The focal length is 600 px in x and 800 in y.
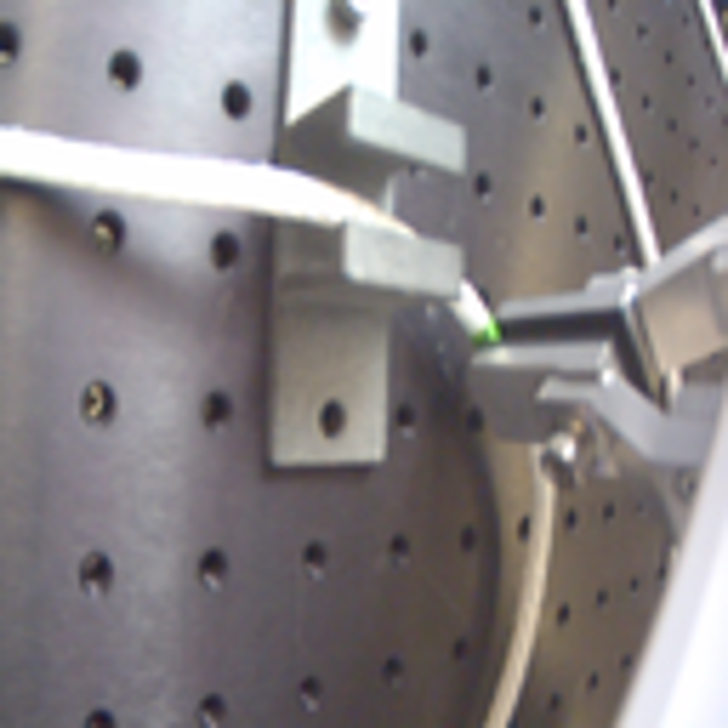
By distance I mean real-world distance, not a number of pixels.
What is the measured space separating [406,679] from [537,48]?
14.4 cm

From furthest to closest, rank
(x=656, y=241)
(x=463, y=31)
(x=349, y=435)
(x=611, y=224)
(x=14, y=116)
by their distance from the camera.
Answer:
(x=656, y=241) > (x=611, y=224) > (x=463, y=31) > (x=349, y=435) > (x=14, y=116)

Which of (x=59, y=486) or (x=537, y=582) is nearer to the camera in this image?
(x=59, y=486)

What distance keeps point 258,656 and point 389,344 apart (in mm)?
61

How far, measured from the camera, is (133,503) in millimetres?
105

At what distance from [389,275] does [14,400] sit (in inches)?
2.69

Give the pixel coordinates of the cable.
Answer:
(173, 184)

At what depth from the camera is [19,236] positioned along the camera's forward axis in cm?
9.1

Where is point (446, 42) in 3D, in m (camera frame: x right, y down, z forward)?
(0.020, -0.065, 0.149)

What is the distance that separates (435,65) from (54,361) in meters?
0.11

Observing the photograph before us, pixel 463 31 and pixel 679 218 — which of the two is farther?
pixel 679 218

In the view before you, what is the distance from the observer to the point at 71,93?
0.314 ft

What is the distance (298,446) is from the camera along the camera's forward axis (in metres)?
0.12

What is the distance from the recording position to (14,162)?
8.6cm

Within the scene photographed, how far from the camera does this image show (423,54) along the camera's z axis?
0.485 ft

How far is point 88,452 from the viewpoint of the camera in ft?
0.33

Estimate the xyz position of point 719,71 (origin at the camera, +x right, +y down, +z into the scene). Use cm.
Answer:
(18.7, -11.9, 26.8)

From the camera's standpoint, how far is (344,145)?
10.4cm
